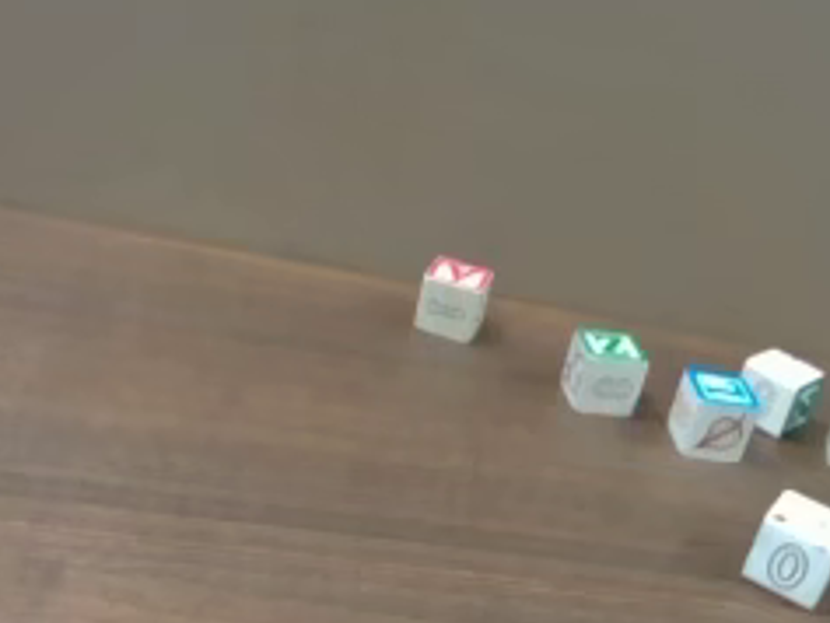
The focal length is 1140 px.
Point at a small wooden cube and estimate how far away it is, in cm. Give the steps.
Position in the image: (803, 537)
Opposite edges: (775, 592), (818, 505)
Size in the image = √((818 - 775)² + (592 - 505)²) = 97 px
True size ≈ 3.8 cm
Distance = focal length · true size / size in the image = 1140 · 3.8 / 97 = 44.7 cm
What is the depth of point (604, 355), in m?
0.530
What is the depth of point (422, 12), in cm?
56.2
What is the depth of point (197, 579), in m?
0.379
